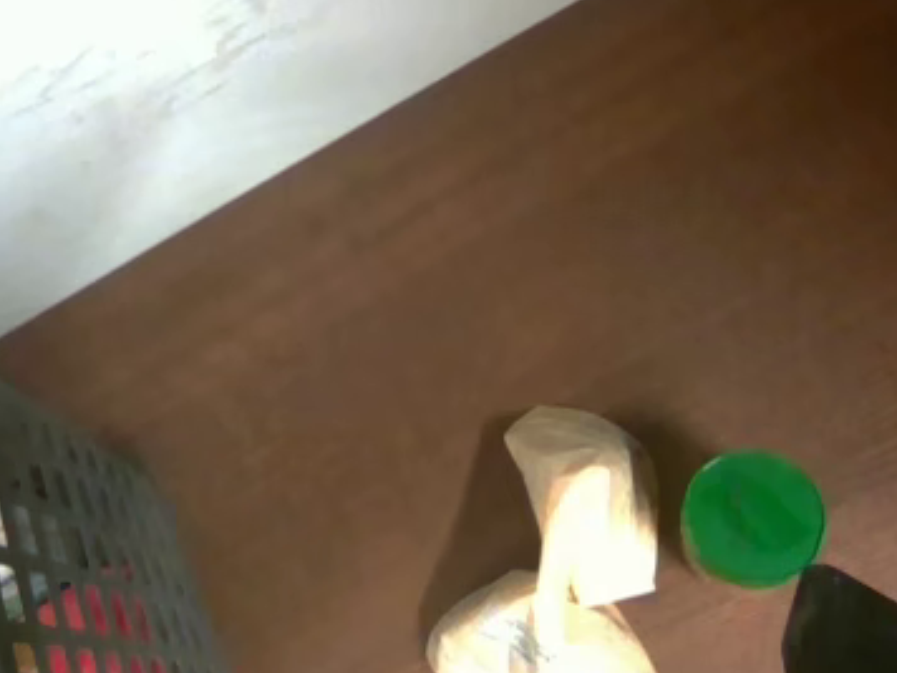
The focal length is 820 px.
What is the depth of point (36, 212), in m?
0.62
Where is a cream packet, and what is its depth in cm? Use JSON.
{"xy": [558, 586], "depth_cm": 43.7}
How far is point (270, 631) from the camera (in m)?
0.55
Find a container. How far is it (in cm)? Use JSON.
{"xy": [51, 515], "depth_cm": 40.8}
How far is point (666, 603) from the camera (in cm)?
47.7
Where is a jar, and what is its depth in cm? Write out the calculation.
Pixel: (752, 520)
Edges: (752, 449), (752, 588)
Size in pixels = 588 - 449 = 139 px
Real size ≈ 6.8 cm
Depth = focal length × real size / size in pixels = 820 × 6.8 / 139 = 40.1 cm
